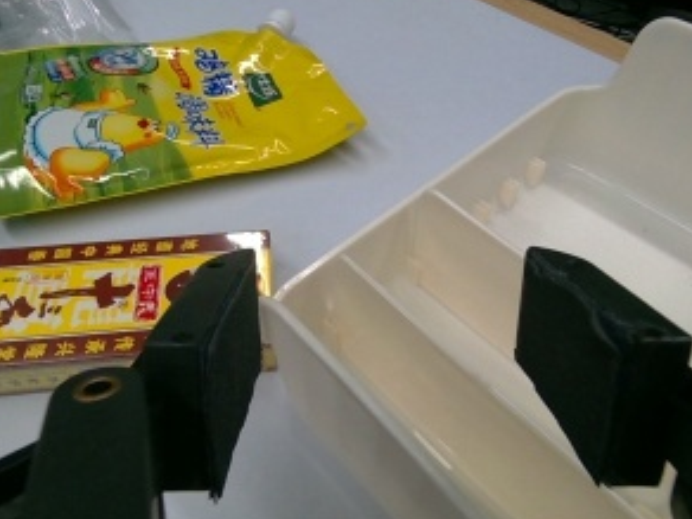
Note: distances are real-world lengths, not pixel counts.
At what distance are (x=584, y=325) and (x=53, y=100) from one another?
1.001 ft

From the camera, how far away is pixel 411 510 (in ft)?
0.469

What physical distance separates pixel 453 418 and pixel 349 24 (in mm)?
326

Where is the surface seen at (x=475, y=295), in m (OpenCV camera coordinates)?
(0.053, 0.015, 0.213)

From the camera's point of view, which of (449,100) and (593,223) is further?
(449,100)

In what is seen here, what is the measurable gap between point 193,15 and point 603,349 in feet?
1.351

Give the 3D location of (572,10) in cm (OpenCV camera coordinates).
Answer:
(80.0, -88.1, 179.5)

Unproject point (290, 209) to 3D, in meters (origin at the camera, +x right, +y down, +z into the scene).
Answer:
(-0.030, -0.027, 0.275)

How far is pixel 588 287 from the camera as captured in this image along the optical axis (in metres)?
0.082

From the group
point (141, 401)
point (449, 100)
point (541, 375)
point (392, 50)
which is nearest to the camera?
point (141, 401)

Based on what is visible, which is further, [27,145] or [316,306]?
[27,145]

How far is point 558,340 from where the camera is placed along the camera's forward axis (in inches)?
3.39

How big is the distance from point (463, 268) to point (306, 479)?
101 mm

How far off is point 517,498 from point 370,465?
5.6cm

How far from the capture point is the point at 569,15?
178.6cm

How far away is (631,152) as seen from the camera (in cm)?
26.7

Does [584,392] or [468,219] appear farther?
[468,219]

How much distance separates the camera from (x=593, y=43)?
16.43 inches

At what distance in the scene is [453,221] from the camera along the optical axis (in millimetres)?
196

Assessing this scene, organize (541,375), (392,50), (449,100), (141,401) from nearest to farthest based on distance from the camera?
(141,401)
(541,375)
(449,100)
(392,50)

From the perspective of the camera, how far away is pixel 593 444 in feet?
0.255

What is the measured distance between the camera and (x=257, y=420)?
20.5cm

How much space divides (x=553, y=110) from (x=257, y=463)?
21.7 cm
